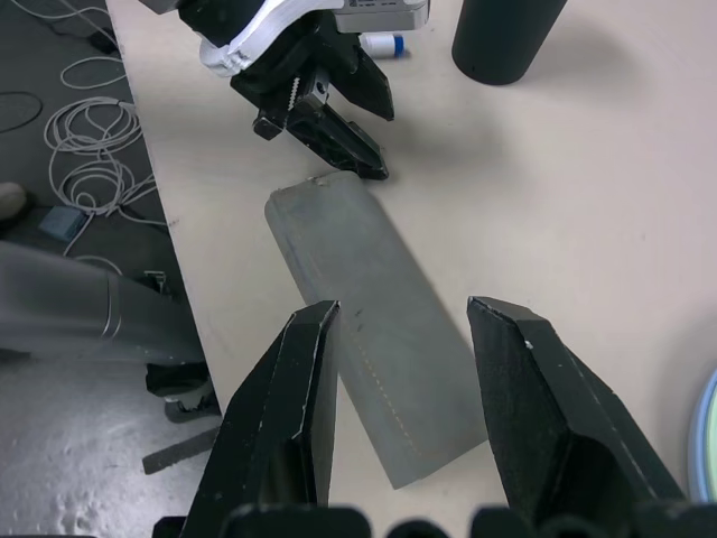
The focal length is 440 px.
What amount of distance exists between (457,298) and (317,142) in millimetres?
113

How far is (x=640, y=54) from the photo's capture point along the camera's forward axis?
13.66 inches

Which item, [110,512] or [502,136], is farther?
[110,512]

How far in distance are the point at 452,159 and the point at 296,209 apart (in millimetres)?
111

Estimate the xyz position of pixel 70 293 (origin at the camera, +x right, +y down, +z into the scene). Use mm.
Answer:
(-258, 21, 396)

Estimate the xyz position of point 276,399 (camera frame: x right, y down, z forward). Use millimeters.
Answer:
(-12, 19, 65)

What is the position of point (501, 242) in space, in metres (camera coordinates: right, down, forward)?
(0.086, -0.016, 0.257)

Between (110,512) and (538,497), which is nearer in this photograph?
(538,497)

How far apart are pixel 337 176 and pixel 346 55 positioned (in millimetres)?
63

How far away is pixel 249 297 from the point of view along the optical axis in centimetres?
23.3

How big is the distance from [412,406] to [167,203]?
17.0cm

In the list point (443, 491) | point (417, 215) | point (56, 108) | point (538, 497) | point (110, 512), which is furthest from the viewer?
point (56, 108)

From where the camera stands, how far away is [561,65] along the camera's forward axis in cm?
33.3

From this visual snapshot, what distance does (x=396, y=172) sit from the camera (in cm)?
27.3

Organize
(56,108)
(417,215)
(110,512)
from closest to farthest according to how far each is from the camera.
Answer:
(417,215) < (110,512) < (56,108)

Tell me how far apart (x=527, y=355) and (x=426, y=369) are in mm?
142

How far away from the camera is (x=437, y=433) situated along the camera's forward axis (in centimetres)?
19.1

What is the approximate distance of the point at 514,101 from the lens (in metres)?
0.313

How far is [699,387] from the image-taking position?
0.222 meters

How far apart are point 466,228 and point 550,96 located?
5.52 inches

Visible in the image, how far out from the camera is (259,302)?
0.233 metres

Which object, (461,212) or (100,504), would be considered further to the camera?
(100,504)

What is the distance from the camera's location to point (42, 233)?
0.932 m
